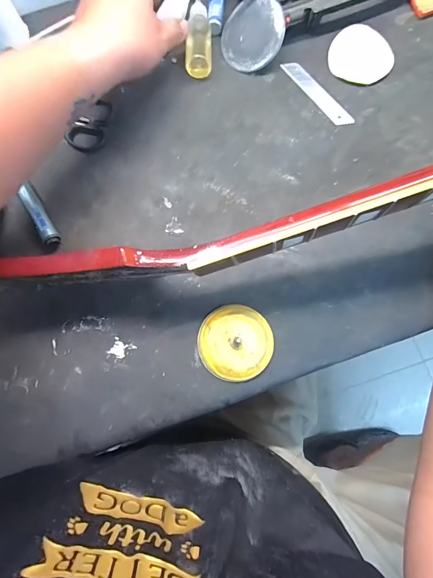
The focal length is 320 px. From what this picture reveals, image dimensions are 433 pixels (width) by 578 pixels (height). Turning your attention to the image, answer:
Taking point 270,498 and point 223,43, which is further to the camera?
point 223,43

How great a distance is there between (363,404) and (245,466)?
82.3 cm

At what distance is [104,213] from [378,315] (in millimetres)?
303

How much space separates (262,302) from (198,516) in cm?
18.7

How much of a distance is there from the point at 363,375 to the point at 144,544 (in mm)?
970

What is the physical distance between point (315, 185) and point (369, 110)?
0.110 metres

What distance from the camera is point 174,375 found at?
0.315 m

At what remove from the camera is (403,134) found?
0.356 m

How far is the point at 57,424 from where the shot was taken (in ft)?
1.008

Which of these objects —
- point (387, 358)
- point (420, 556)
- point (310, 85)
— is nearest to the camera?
point (420, 556)

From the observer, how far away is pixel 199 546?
8.67 inches

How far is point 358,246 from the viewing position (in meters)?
0.336

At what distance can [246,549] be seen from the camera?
0.816 feet

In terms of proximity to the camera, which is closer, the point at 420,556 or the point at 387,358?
the point at 420,556

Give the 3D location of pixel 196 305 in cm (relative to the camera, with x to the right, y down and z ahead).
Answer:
(-2.0, 1.7, 32.7)

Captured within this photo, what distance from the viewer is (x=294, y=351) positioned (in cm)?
32.1

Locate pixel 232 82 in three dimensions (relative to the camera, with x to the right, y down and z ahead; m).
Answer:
(0.019, -0.239, 0.377)

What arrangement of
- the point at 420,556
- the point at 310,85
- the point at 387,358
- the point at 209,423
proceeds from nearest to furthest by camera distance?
the point at 420,556 < the point at 310,85 < the point at 209,423 < the point at 387,358

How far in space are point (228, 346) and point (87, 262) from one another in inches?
5.77

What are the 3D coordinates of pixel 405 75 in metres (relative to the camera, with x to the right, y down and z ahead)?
(0.218, -0.246, 0.373)

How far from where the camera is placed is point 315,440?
0.936 meters

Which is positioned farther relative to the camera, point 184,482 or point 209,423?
point 209,423

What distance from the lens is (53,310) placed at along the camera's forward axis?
328 mm
